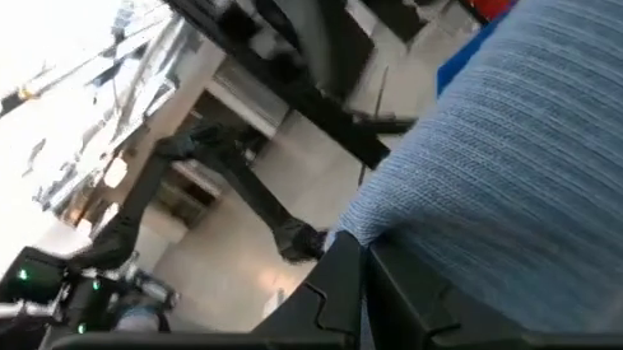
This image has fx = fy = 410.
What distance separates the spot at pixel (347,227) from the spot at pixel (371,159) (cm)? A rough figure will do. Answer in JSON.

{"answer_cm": 52}

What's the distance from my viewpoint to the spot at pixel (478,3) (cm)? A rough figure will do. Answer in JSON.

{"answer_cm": 238}

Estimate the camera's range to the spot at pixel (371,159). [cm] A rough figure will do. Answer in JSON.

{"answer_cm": 61}

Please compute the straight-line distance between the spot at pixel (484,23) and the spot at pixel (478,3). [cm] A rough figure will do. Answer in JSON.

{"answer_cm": 13}

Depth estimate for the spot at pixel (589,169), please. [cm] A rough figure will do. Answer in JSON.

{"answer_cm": 9}

